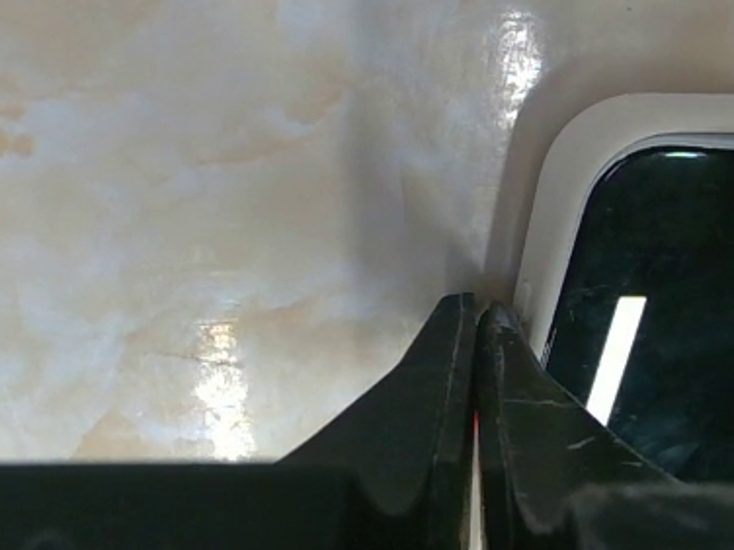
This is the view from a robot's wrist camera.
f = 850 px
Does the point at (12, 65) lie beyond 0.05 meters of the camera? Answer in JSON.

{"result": true}

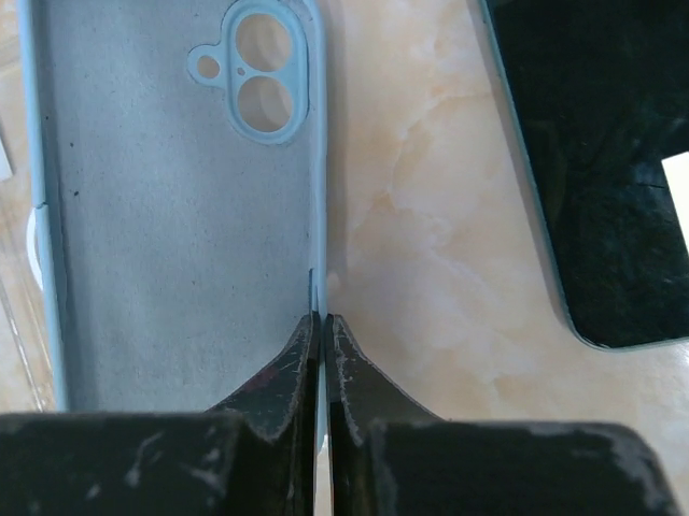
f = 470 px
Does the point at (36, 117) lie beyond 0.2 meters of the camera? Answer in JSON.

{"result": false}

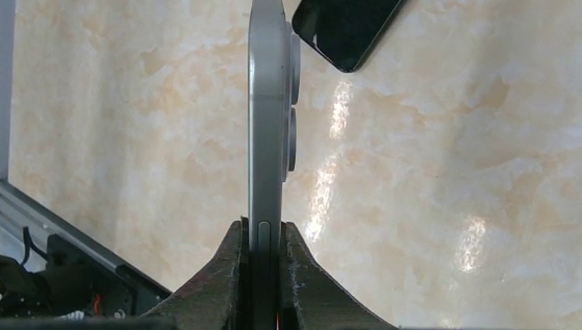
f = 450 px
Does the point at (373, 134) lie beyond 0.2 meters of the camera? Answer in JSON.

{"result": true}

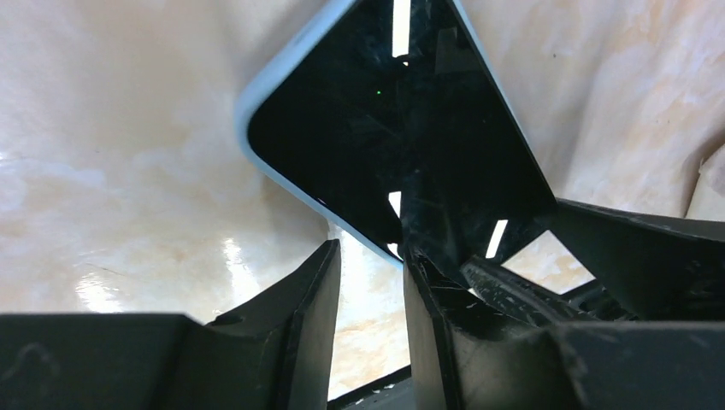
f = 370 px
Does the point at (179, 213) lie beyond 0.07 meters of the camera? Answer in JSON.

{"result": true}

